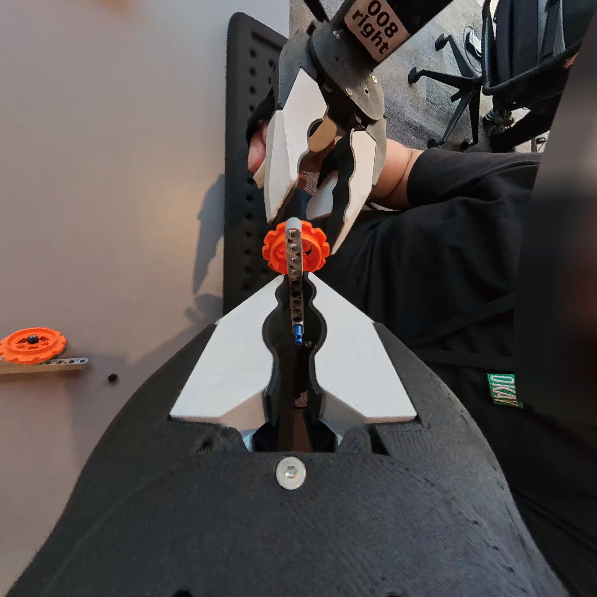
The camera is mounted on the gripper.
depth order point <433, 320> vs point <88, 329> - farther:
point <433, 320>
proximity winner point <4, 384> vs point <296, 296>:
point <296, 296>
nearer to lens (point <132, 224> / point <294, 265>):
point <294, 265>
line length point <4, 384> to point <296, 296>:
11 in
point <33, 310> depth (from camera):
9 in
